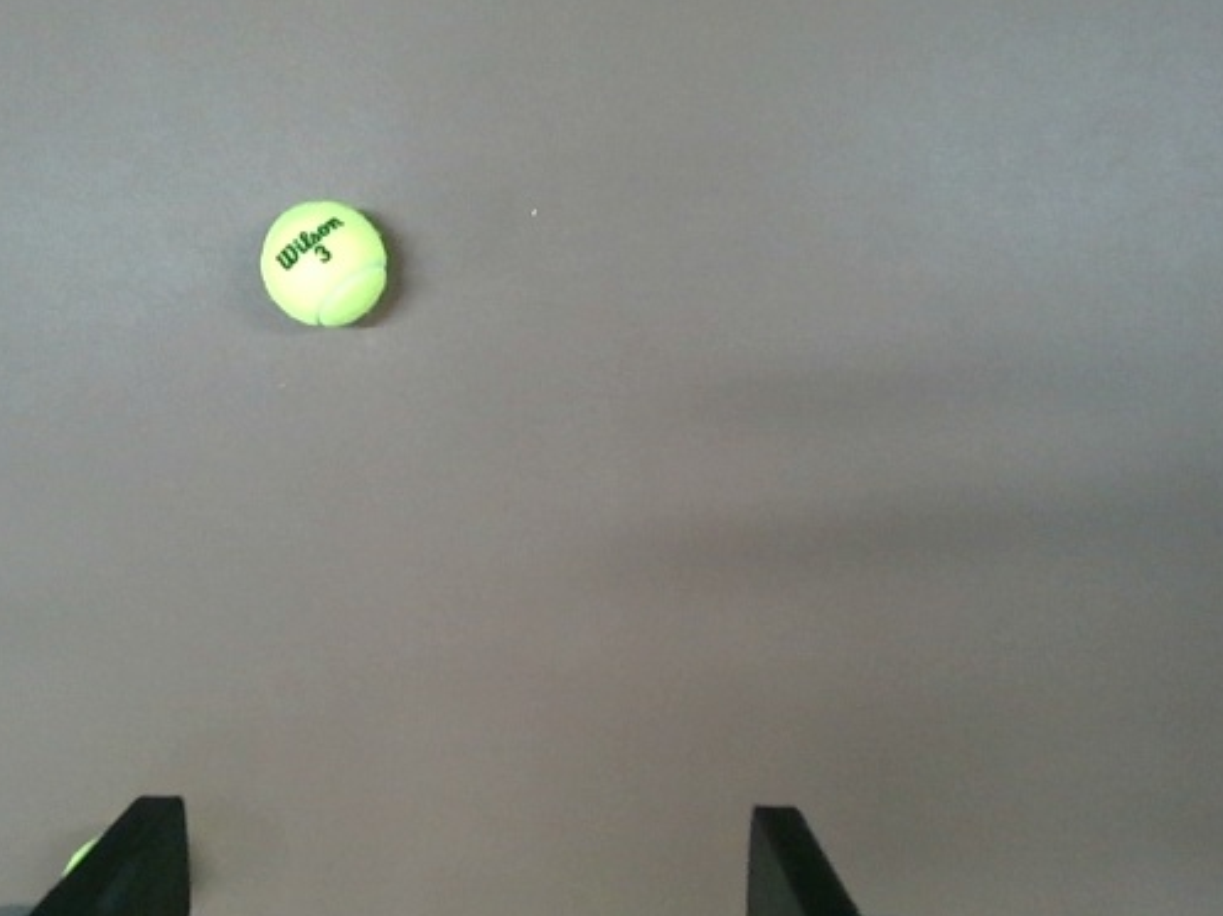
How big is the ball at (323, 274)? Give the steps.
Physical size ≈ 6.6 cm
Edge pixels: (323, 203), (323, 326)
Size in pixels = 326 - 203 = 123 px
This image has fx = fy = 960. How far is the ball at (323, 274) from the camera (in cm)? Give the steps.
Depth = focal length * physical size / size in pixels = 960 * 6.6 / 123 = 51.5 cm
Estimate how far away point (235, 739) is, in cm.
62.8
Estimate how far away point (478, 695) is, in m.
0.62
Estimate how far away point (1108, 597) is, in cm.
61.1
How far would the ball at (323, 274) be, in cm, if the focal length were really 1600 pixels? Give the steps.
Depth = focal length * physical size / size in pixels = 1600 * 6.6 / 123 = 85.9 cm
